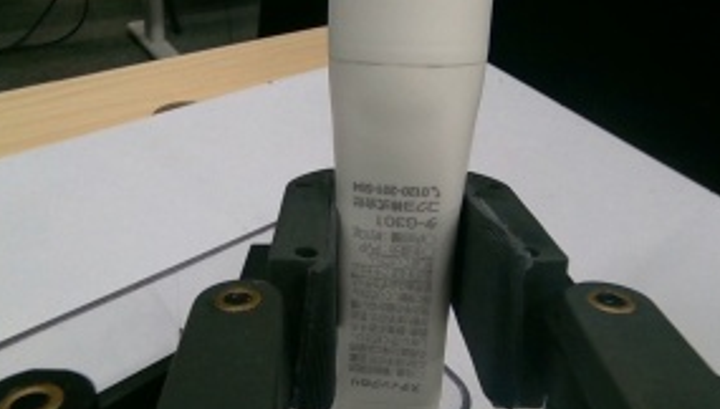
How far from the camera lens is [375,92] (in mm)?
87

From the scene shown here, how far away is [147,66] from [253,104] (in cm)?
11.3

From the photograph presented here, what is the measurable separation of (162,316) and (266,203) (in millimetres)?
87

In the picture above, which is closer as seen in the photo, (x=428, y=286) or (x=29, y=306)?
(x=428, y=286)

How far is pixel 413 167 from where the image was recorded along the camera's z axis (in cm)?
9.1

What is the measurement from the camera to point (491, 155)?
0.374 meters

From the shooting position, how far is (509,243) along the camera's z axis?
0.278ft

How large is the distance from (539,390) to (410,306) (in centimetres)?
2.6

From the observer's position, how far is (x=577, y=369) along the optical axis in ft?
0.225

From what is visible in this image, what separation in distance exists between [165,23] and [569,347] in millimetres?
1900

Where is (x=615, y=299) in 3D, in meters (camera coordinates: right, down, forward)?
(0.035, 0.013, 0.075)

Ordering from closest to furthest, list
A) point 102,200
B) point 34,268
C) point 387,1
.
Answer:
point 387,1
point 34,268
point 102,200

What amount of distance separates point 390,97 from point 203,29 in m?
1.859

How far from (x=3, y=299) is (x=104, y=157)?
98mm

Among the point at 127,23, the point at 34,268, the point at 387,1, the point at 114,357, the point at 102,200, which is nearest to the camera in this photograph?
the point at 387,1

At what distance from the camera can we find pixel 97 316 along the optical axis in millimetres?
221

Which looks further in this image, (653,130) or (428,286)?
(653,130)

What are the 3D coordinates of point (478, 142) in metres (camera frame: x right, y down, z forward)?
(0.082, -0.043, 0.381)

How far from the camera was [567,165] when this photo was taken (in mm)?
382

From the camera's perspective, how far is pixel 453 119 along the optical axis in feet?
0.295

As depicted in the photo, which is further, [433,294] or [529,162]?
[529,162]

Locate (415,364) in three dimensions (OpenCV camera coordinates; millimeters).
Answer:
(10, 30, 101)

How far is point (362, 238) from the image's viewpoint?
96 mm
